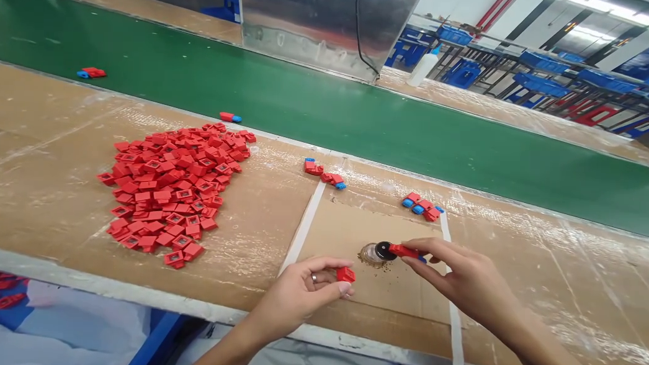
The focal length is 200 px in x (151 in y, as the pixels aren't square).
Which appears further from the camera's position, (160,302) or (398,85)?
(398,85)

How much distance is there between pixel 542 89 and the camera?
2.79 metres

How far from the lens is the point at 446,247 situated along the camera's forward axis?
0.787ft

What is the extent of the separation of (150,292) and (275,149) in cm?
36.0

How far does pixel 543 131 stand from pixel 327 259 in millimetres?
1356

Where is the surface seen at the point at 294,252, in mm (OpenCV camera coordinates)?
(-46, 143, 306)

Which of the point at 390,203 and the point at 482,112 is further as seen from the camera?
the point at 482,112

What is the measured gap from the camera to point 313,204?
0.37 meters

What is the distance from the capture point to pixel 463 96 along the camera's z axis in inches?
41.27

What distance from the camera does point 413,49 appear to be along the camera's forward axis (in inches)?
146.51

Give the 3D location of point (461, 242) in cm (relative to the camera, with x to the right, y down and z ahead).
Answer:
(26.9, 15.5, 40.0)

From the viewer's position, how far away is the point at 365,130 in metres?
0.62

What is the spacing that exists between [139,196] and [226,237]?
0.14 m

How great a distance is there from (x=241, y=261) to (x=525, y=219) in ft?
2.12

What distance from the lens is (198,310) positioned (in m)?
0.24

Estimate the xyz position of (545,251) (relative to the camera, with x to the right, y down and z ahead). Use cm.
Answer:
(47.6, 19.7, 44.3)

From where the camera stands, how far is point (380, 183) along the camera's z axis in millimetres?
450

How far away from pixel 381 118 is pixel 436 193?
1.301ft

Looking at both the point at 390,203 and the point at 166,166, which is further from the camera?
the point at 390,203

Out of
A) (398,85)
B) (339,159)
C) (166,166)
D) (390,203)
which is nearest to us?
(166,166)

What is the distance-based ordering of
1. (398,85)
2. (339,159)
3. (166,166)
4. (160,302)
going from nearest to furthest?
1. (160,302)
2. (166,166)
3. (339,159)
4. (398,85)

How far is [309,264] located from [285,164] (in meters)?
0.26

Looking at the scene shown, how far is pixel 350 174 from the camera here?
0.45 metres
